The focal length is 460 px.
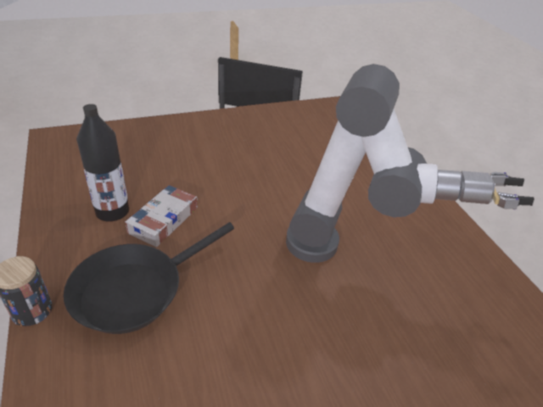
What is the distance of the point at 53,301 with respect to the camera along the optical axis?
3.277 feet

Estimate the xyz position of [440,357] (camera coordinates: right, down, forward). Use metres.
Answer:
(0.353, 0.321, 0.955)

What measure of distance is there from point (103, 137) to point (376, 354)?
76.8cm

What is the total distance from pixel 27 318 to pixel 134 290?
0.215 metres

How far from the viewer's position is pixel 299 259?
1137mm

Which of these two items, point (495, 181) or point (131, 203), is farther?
point (131, 203)

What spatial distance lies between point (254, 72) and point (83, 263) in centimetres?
146.7

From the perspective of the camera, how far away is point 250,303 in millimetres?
1029

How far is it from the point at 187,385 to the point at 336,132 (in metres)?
0.575

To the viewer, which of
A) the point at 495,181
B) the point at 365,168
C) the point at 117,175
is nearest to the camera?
the point at 495,181

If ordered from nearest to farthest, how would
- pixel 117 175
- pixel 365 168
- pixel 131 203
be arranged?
pixel 117 175 → pixel 131 203 → pixel 365 168

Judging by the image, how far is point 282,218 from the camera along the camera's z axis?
124.9 centimetres

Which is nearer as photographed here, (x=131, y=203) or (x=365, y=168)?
(x=131, y=203)

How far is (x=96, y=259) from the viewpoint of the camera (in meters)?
1.052

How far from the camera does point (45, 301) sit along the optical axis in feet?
3.098

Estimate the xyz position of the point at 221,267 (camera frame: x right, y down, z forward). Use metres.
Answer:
(-0.119, 0.154, 1.103)

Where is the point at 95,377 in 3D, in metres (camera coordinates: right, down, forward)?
(-0.336, 0.333, 0.874)

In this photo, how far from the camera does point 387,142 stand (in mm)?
873

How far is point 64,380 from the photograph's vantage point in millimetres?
867

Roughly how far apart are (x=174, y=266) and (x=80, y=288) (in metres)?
0.209

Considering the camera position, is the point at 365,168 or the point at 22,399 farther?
the point at 365,168

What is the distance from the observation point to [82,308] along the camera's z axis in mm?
986

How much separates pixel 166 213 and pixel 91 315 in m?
0.314
